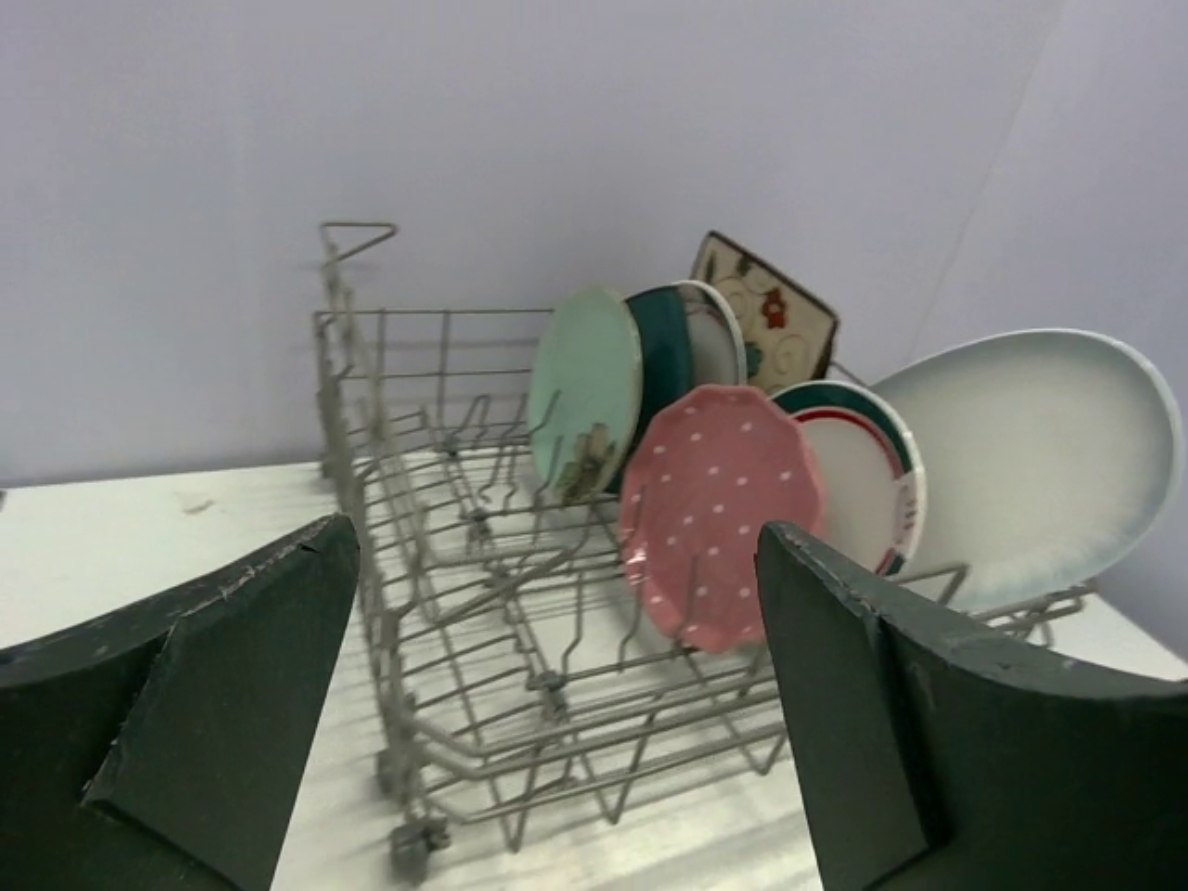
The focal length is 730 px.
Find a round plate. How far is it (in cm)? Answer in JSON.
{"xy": [867, 455], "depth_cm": 54.2}
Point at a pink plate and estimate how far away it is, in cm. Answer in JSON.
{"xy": [724, 464], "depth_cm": 53.9}
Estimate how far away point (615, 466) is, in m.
0.606
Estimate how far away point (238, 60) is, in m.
0.524
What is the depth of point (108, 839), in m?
0.076
